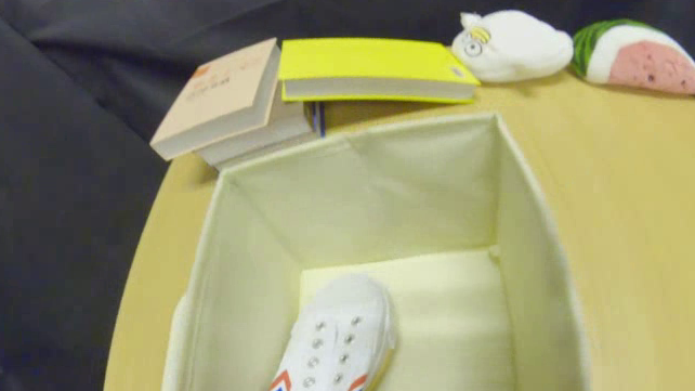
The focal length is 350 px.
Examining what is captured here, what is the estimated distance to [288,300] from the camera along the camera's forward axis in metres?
0.282

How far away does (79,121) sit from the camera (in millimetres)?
622

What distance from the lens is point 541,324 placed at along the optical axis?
0.162 meters

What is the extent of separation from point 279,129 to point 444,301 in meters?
0.295

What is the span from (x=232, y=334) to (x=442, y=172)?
0.186m

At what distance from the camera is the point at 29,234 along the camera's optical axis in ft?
1.634

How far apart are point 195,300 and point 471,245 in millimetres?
237

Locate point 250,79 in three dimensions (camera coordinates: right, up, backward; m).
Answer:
(-0.127, 0.192, -0.449)

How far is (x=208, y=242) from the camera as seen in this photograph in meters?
0.194

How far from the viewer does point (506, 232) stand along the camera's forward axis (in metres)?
0.247

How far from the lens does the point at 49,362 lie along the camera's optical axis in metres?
0.453

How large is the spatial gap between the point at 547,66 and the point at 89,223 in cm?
92.3

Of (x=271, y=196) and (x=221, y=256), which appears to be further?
(x=271, y=196)

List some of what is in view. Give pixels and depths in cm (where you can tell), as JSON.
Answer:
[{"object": "storage box", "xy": [543, 238], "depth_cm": 15.5}, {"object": "round light-wood desk", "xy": [652, 195]}]

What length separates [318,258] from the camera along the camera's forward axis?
31.5 cm

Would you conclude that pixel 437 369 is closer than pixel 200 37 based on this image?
Yes

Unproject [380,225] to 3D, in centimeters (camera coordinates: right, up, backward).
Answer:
(2.7, -2.8, -28.5)
